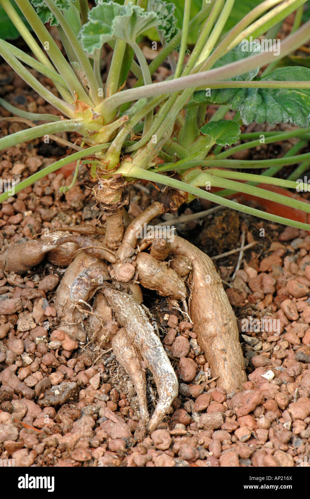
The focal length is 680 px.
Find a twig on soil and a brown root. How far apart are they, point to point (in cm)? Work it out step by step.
Twig on soil: at (240, 254), depth ≈ 41.3 cm
Brown root: at (213, 318), depth ≈ 35.3 cm
Gap in the image plane ≈ 3.9 cm
Depth gap = 41.3 - 35.3 = 6.0 cm
Total distance = √(gap in the image plane² + depth gap²) = √(3.9² + 6.0²) = 7.2 cm
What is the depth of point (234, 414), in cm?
32.6
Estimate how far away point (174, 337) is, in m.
0.36
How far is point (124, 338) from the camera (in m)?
0.35
